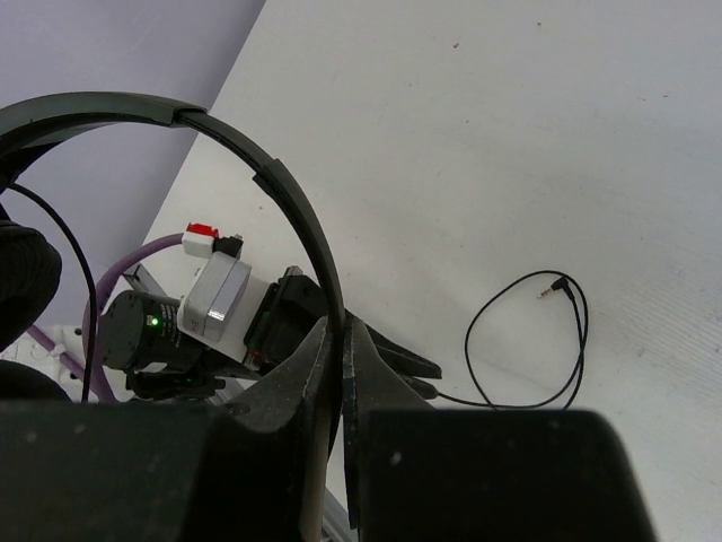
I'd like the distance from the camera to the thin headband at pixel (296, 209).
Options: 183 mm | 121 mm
121 mm
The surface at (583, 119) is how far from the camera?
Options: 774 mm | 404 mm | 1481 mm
404 mm
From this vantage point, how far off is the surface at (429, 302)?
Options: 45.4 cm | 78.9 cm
45.4 cm
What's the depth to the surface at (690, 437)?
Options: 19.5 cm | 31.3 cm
31.3 cm
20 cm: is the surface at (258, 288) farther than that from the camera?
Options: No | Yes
Yes
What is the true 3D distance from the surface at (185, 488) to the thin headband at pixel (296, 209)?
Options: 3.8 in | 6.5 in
3.8 in
